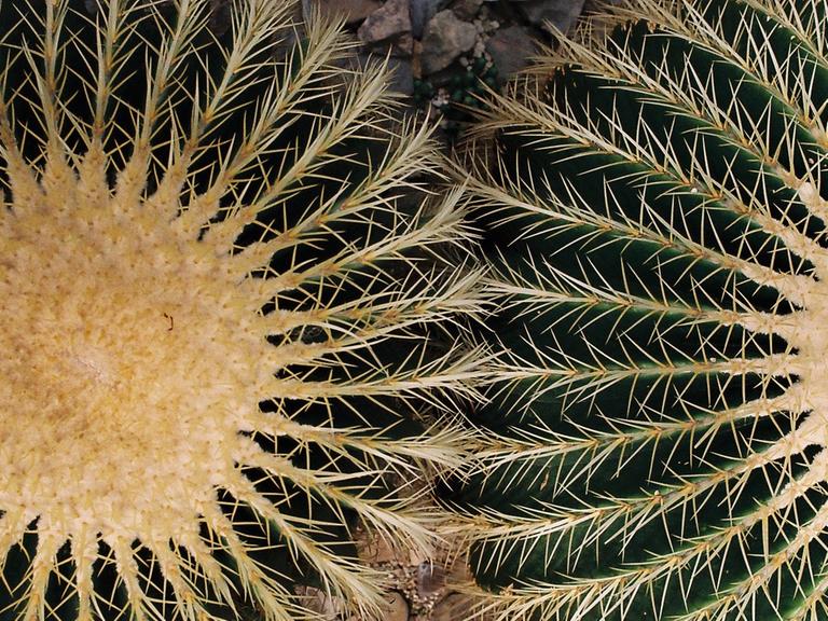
> What's the camera depth reading for the small stone near <445, 41>? Answer in a sentence.
The small stone near <445, 41> has a depth from the camera of 1010 millimetres.
